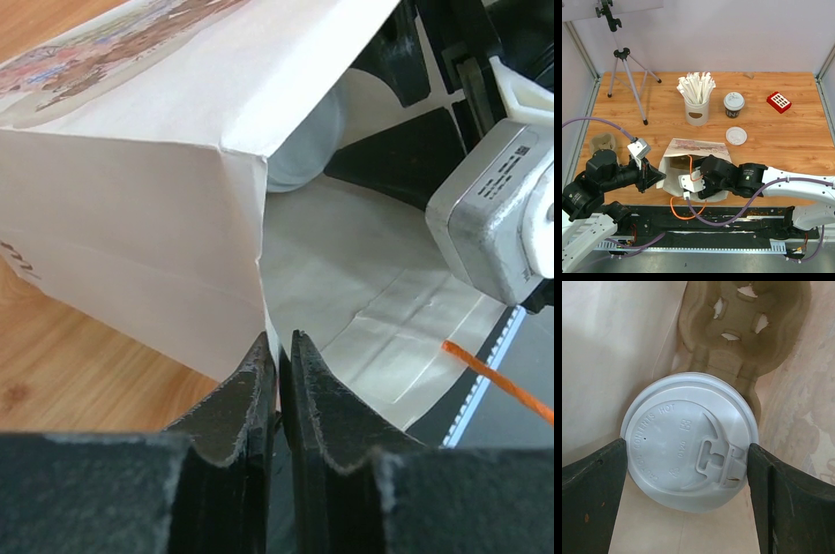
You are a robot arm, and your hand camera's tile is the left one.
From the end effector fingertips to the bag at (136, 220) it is 56 millimetres.
